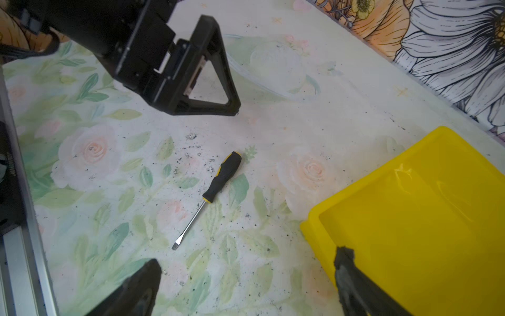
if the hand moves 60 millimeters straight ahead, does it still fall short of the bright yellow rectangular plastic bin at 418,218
yep
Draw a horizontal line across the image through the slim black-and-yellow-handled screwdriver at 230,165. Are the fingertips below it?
Yep.
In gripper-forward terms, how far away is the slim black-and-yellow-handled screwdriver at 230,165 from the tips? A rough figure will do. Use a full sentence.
In the gripper's forward direction, the gap from the tips to the slim black-and-yellow-handled screwdriver at 230,165 measures 18 centimeters.
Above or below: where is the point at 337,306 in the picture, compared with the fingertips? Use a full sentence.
In the picture, the point at 337,306 is below the fingertips.
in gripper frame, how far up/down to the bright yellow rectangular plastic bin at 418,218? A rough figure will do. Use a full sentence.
The up/down move of the end effector in its own frame that lines it up with the bright yellow rectangular plastic bin at 418,218 is 9 centimeters down.
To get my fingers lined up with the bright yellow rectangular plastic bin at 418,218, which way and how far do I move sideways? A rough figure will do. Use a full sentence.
The side offset from the fingertips to the bright yellow rectangular plastic bin at 418,218 works out to 26 centimeters to the right.
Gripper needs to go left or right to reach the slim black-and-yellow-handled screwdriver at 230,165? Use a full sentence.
In this image, the slim black-and-yellow-handled screwdriver at 230,165 sits on the gripper's left.
